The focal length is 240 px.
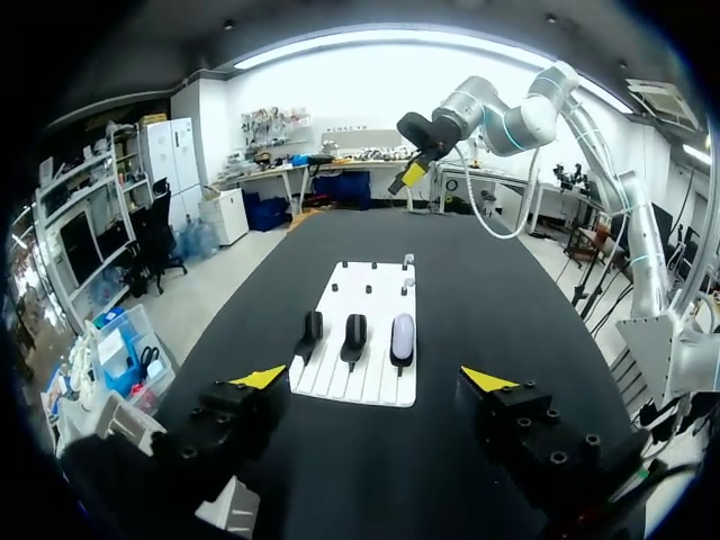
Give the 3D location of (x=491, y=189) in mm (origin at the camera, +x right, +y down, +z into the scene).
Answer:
(1532, -1257, 2747)

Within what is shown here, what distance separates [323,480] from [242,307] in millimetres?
333

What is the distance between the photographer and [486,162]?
2.55 m

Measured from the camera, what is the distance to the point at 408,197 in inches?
113.83

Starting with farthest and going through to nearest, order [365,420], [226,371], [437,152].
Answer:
[437,152], [226,371], [365,420]

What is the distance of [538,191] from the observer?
2340 mm

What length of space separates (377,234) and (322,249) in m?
0.16

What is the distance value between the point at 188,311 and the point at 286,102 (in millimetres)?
2903

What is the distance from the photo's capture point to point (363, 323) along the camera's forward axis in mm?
304

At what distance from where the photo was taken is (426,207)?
307.6cm

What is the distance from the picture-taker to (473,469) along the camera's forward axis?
17.2 cm

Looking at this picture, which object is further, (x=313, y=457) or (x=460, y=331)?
(x=460, y=331)

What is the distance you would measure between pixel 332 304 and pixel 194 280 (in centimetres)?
232.5

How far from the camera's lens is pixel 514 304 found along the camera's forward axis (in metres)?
0.39

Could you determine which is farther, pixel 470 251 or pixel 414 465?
pixel 470 251

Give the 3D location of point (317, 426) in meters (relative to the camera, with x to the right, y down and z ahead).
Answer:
(-0.065, 0.159, 0.223)

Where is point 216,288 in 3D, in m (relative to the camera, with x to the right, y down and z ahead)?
(-1.424, 0.047, 1.768)

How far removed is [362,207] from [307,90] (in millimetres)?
1901

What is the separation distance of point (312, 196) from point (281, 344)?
2.74 m

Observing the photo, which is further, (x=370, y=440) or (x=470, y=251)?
(x=470, y=251)

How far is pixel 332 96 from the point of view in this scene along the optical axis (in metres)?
2.36

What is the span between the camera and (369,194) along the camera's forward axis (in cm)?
290.9

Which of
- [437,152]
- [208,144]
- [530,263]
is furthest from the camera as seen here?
[208,144]
